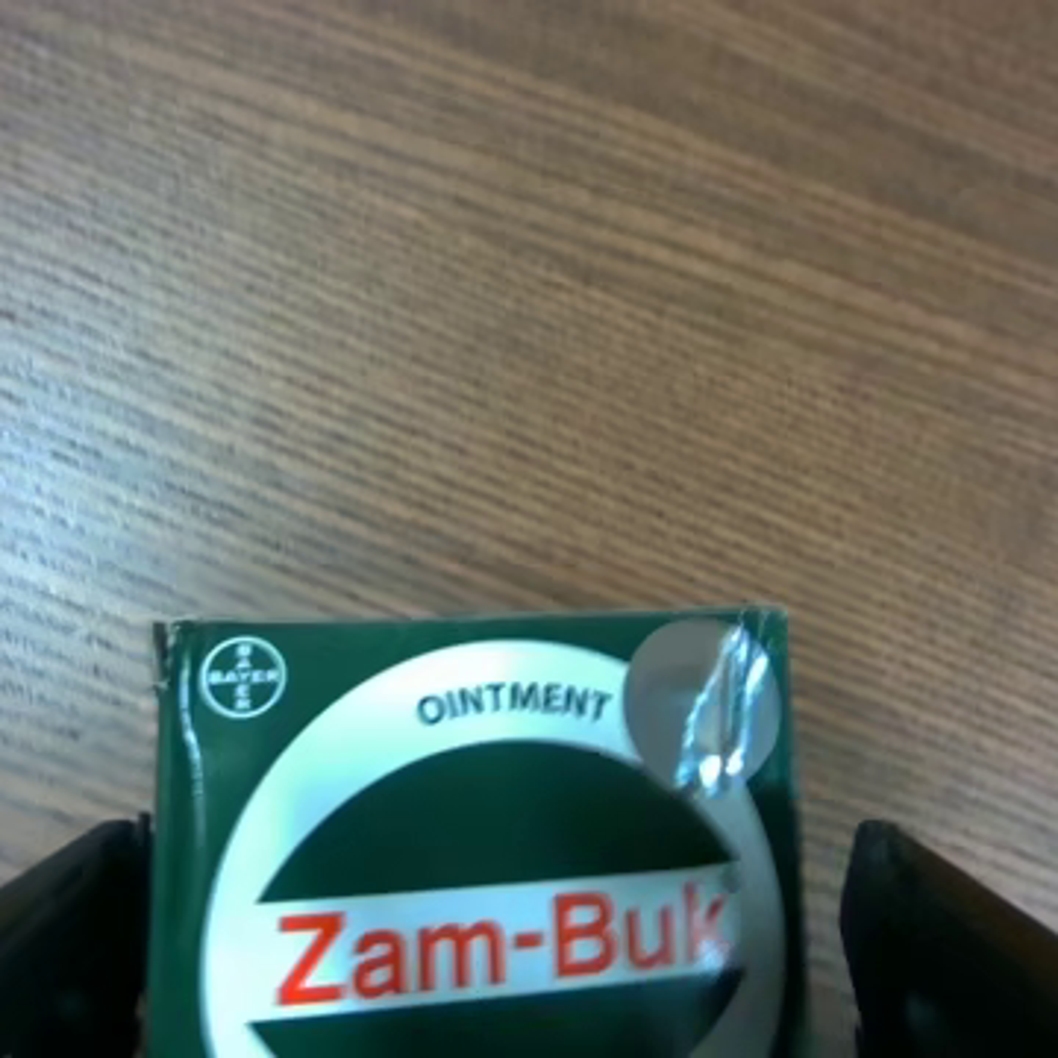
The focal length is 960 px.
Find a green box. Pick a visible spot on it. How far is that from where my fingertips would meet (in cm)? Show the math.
Where the fingertips would meet: pixel (497, 870), depth ≈ 9.5 cm
Green box: pixel (462, 880), depth ≈ 8.7 cm
Ahead = object depth − fingertip depth = 8.7 − 9.5 = -0.8 cm
Right of the fingertips ≈ -0.3 cm
Down from the fingertips ≈ -0.2 cm
Total distance = √(ahead² + right² + down²) = √((-0.8)² + (-0.3)² + (-0.2)²) = 0.9 cm
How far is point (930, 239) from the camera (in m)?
0.141
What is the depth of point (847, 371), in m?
0.135
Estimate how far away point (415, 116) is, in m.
0.130
